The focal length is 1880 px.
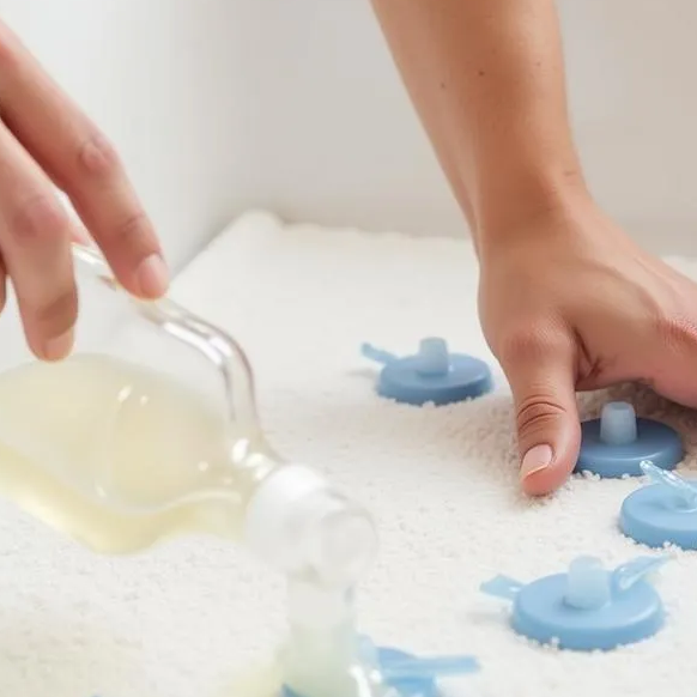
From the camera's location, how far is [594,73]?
1.28m

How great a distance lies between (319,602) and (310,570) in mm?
18

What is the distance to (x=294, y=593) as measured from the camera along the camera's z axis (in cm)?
70

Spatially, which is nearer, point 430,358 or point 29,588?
point 29,588

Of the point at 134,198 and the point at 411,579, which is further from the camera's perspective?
the point at 411,579

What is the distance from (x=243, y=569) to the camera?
2.78 feet

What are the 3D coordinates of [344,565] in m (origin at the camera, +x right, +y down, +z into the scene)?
(0.00, 0.08, 0.67)

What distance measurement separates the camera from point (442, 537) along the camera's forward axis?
877 mm

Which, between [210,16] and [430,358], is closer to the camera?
[430,358]

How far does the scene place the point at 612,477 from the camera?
0.93 m

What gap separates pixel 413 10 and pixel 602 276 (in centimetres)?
19

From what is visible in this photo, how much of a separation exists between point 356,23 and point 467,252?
7.2 inches

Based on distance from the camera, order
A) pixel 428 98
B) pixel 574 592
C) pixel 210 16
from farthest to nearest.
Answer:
pixel 210 16
pixel 428 98
pixel 574 592

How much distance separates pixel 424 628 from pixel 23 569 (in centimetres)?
20

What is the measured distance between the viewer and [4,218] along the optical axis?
0.60 m

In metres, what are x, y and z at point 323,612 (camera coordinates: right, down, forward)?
(-0.01, 0.10, 0.69)

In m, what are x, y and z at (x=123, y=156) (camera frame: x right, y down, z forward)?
(-0.14, -0.12, 1.21)

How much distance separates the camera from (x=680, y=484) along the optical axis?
2.88ft

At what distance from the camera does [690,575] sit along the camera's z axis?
0.82 m

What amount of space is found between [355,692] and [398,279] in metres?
0.57

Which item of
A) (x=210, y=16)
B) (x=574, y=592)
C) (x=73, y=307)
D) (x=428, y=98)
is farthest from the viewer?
(x=210, y=16)

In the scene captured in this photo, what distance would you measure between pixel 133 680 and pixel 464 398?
0.34 metres

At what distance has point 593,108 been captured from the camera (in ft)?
4.21
